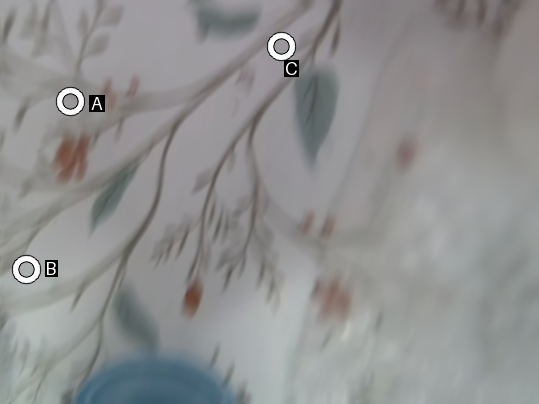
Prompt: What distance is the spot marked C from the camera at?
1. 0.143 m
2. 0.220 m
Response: 1.

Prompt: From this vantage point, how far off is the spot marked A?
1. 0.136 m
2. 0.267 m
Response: 1.

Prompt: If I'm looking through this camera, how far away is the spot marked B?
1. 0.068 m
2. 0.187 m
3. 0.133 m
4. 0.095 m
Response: 3.

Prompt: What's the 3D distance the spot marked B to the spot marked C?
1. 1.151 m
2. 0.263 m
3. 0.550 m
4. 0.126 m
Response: 4.

